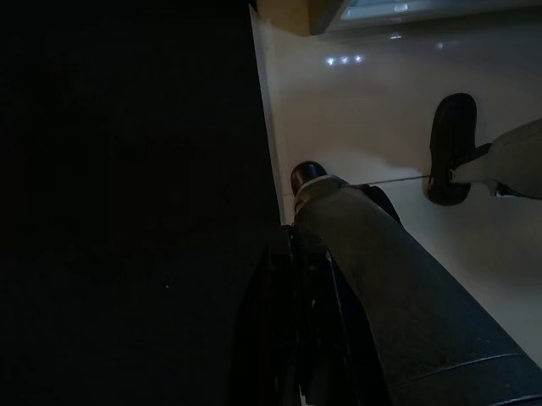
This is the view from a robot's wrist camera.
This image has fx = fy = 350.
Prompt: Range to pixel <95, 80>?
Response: approximately 55.3 cm

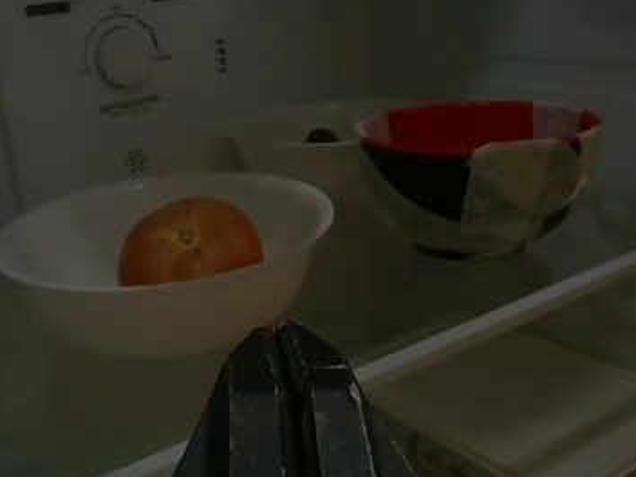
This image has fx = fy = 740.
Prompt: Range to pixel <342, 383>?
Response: approximately 8.7 cm

